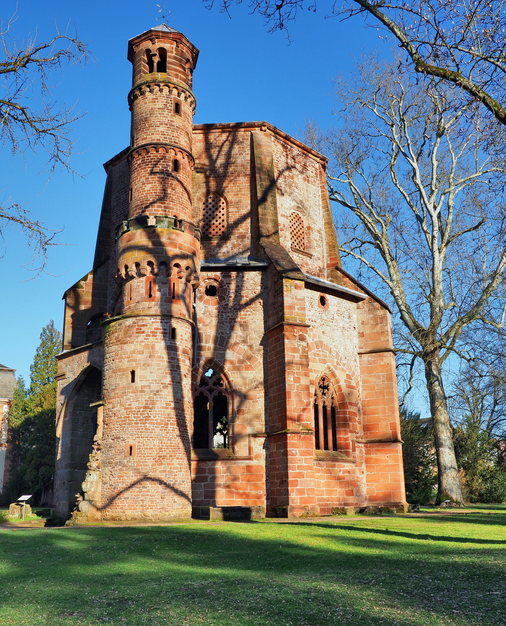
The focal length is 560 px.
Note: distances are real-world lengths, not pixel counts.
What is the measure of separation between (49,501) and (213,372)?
68.9ft

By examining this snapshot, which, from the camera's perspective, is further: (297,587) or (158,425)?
(158,425)

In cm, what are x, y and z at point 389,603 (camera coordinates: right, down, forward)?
(121, 258, 500)

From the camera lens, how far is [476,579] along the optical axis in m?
6.00

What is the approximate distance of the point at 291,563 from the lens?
7.39 metres

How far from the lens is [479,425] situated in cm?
2848

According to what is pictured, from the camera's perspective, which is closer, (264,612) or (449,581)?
(264,612)

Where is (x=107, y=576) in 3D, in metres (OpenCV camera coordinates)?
(-1.76, 3.18, 6.81)

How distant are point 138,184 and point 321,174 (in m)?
8.87

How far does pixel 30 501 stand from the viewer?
35344mm

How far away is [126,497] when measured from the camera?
49.9 feet

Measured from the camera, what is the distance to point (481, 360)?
22.1m

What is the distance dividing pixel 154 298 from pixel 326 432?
7.30 m

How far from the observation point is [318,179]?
24203 millimetres

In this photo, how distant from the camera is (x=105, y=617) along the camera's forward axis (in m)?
4.78

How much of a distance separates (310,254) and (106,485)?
38.5ft

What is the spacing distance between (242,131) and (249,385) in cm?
1034

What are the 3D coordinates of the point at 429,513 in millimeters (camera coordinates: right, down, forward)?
(5450, 6202, 17391)

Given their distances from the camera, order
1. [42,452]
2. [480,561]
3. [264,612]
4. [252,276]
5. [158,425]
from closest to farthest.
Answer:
[264,612] < [480,561] < [158,425] < [252,276] < [42,452]

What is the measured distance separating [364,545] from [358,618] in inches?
186

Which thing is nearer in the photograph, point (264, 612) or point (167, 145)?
point (264, 612)

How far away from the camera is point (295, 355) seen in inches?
667

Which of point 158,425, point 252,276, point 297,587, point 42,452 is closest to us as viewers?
point 297,587
